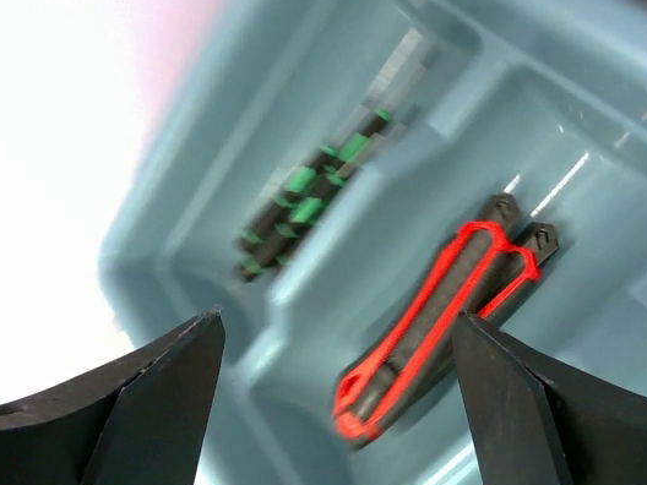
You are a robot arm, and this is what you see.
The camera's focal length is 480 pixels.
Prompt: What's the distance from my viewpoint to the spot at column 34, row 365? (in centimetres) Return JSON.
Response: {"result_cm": 49.4}

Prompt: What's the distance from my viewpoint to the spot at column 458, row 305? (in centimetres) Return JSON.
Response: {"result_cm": 24.8}

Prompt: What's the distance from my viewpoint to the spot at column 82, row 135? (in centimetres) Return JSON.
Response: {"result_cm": 33.9}

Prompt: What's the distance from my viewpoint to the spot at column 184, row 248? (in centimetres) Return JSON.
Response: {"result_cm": 35.7}

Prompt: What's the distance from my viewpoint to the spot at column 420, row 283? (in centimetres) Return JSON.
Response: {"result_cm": 27.6}

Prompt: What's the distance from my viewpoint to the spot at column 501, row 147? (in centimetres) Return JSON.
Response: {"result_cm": 24.8}

